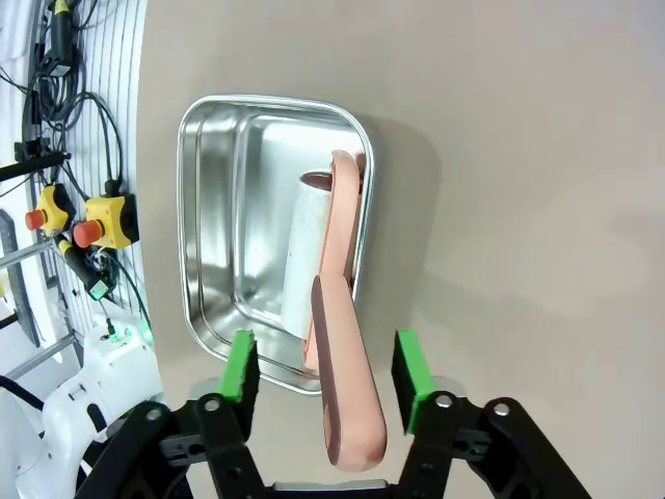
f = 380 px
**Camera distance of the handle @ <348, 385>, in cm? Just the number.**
12.5

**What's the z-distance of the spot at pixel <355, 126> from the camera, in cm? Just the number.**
17.4

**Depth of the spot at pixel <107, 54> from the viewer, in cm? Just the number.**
47.9

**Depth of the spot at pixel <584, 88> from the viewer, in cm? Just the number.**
16.9

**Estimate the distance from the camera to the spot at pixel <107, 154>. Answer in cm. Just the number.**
53.1

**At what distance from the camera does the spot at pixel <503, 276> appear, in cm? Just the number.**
22.6

